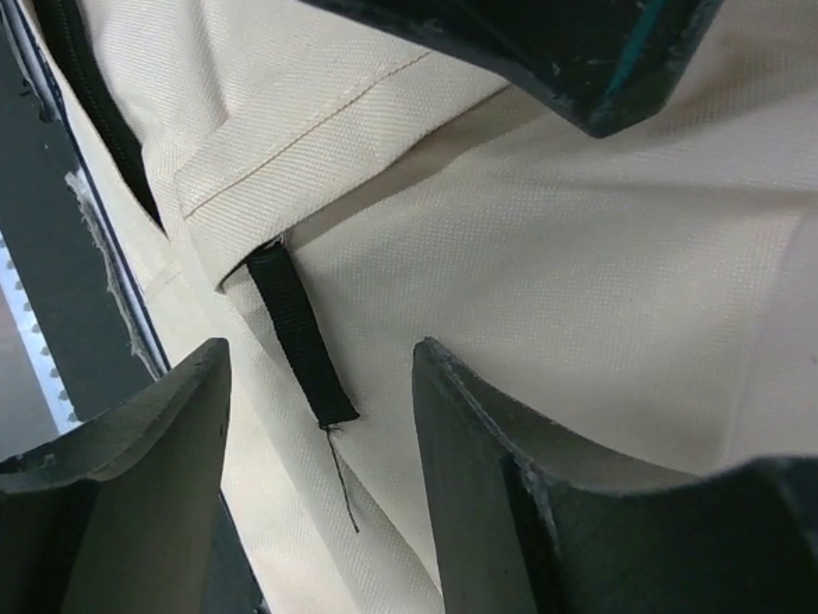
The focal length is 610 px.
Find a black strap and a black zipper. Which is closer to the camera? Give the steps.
Black strap: at (271, 264), depth ≈ 15.0 cm
Black zipper: at (57, 13), depth ≈ 18.7 cm
Depths: 15.0 < 18.7
Answer: black strap
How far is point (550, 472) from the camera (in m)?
0.069
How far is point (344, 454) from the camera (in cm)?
15.9
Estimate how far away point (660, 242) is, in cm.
12.8
